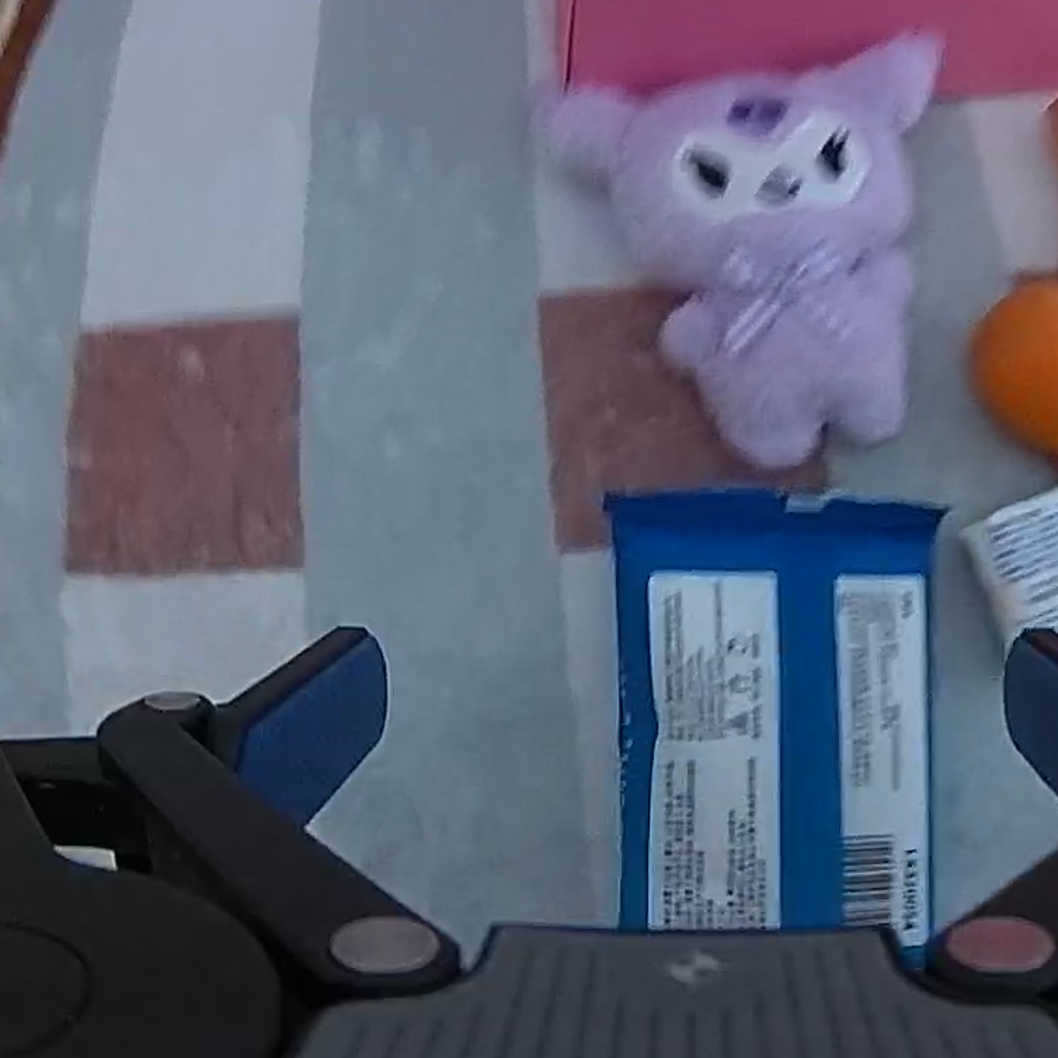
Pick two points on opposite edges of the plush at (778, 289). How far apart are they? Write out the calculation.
Actual size: about 10.0 cm
Edges: (744, 75), (806, 458)
Size in pixels = sqrt((806 - 744)^2 + (458 - 75)^2) = 388 px
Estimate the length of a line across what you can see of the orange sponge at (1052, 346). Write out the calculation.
Actual size: about 5.1 cm
Edges: (1052, 272), (1052, 463)
Size in pixels = 463 - 272 = 191 px
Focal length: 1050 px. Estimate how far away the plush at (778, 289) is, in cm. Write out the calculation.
Depth = focal length * actual size / size in pixels = 1050 * 10.0 / 388 = 27.1 cm
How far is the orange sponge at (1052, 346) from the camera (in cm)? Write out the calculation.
Depth = focal length * actual size / size in pixels = 1050 * 5.1 / 191 = 28.0 cm
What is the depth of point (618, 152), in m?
0.26
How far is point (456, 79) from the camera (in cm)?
29.3
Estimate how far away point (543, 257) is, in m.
0.28
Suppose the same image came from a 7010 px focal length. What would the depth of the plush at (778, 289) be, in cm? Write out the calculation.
Depth = focal length * actual size / size in pixels = 7010 * 10.0 / 388 = 180.7 cm
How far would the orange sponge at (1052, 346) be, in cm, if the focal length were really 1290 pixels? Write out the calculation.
Depth = focal length * actual size / size in pixels = 1290 * 5.1 / 191 = 34.4 cm
